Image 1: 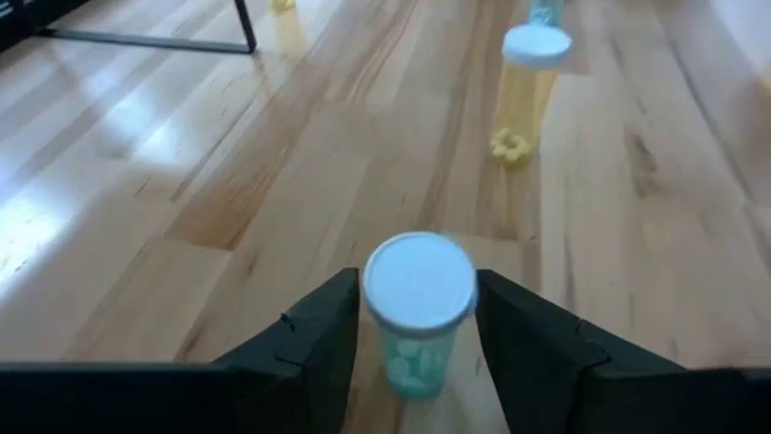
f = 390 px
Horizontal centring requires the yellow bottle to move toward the left.
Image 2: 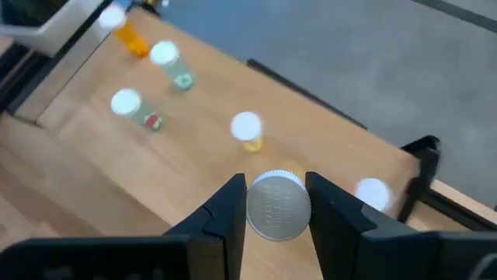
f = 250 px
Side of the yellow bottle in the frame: left.
